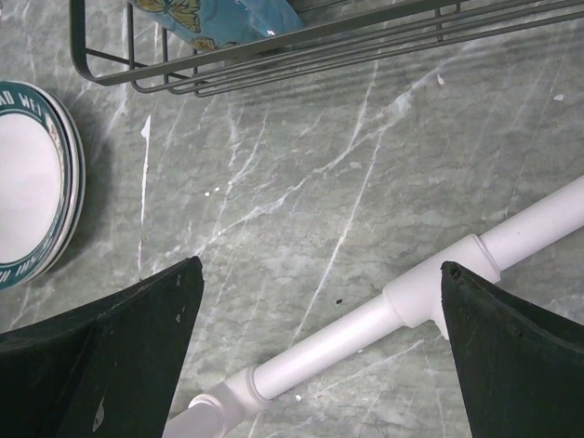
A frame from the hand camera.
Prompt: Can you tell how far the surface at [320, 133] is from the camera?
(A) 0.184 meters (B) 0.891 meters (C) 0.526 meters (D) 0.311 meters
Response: D

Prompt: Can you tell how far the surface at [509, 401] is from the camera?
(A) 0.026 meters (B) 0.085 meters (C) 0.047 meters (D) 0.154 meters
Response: B

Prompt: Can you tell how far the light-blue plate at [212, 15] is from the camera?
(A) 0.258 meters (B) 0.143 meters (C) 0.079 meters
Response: A

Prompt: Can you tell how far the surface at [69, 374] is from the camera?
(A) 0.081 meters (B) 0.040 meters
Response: A

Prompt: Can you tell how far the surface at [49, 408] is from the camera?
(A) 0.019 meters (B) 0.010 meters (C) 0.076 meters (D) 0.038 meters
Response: C

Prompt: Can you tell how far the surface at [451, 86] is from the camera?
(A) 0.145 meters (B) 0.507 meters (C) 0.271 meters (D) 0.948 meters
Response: C

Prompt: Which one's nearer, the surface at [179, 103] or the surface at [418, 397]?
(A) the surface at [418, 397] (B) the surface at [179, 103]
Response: A

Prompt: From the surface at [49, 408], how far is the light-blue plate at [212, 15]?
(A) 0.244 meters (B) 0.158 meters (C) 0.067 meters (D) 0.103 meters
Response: A

